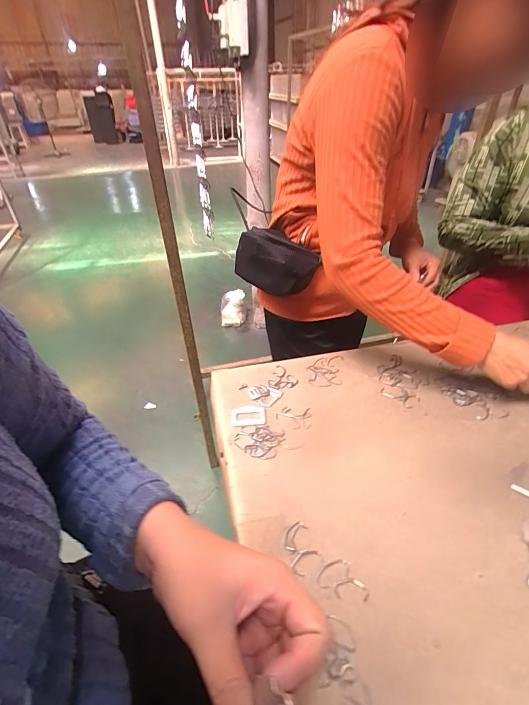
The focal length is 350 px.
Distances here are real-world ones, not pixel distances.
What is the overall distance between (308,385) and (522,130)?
0.840m

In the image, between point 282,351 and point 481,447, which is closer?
point 481,447

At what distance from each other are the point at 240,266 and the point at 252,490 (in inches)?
16.90

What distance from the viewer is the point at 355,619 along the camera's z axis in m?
0.333

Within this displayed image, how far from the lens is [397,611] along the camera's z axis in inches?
13.38

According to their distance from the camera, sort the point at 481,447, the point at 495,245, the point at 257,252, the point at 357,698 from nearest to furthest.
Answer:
the point at 357,698, the point at 481,447, the point at 257,252, the point at 495,245

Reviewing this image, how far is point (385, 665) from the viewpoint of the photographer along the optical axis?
308 mm

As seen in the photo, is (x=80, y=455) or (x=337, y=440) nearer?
(x=80, y=455)

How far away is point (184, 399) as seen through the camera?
163.1 cm

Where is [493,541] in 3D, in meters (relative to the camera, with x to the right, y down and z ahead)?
(0.255, 0.211, 0.386)

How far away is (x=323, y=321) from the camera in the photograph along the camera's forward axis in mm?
732

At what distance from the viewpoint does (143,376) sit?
181.3cm

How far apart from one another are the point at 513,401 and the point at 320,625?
524 millimetres

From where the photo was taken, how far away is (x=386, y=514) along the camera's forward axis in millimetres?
413

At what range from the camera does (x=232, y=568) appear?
202mm

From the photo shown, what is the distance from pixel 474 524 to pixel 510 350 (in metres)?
0.248

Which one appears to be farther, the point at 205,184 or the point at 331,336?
the point at 205,184

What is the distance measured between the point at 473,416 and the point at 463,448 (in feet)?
0.243

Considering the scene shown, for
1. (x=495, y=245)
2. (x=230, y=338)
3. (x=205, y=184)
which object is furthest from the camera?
(x=230, y=338)

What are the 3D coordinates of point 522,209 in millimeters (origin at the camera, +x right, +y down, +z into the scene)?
(658, -366, 886)

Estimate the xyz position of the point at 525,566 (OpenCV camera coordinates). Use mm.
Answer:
(273, 225, 363)

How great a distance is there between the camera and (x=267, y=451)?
1.586 ft

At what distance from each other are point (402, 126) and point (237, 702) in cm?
64.8
